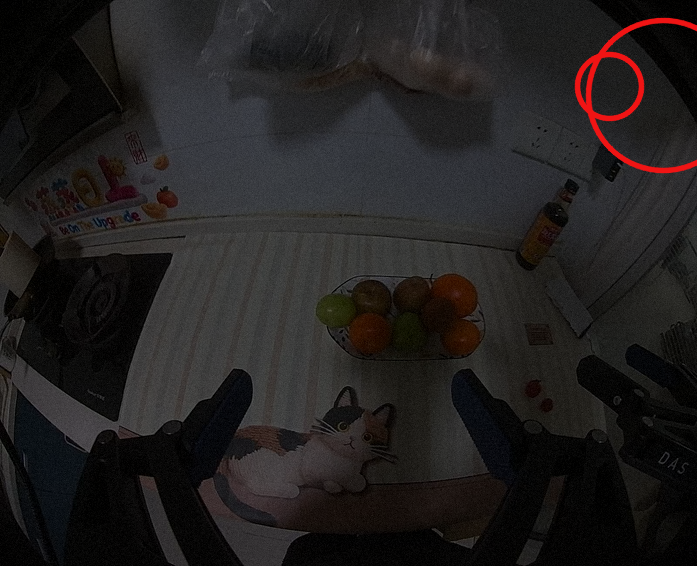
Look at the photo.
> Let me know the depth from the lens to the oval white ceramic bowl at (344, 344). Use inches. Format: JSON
{"value_in": 16.1}
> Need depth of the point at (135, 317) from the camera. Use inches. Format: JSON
{"value_in": 17.0}
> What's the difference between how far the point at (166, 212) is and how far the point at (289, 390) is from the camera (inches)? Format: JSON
{"value_in": 5.0}
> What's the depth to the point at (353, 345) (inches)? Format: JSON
{"value_in": 15.6}
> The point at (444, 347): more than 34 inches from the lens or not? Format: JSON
{"value": false}
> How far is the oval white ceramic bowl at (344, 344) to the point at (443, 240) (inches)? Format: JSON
{"value_in": 13.4}
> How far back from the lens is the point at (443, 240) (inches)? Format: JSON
{"value_in": 22.7}
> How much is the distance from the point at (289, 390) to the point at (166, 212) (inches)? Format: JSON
{"value_in": 20.2}
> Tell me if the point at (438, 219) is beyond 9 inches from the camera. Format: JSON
{"value": true}
